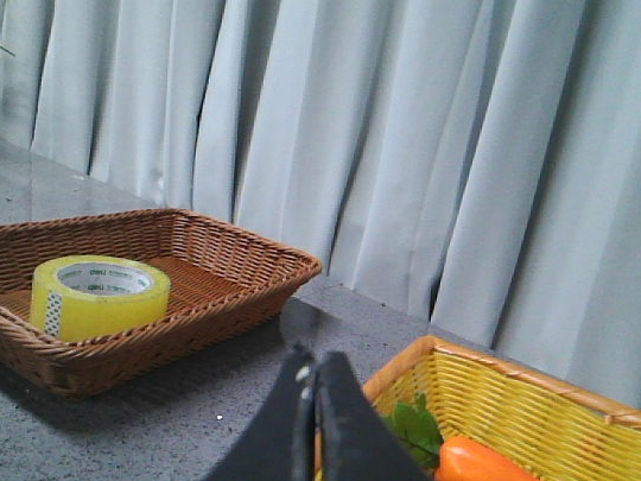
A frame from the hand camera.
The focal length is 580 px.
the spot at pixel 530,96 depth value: 0.618 m.
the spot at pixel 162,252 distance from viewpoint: 0.715 m.
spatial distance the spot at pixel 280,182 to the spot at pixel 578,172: 0.386 m.
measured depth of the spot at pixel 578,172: 0.621 m.
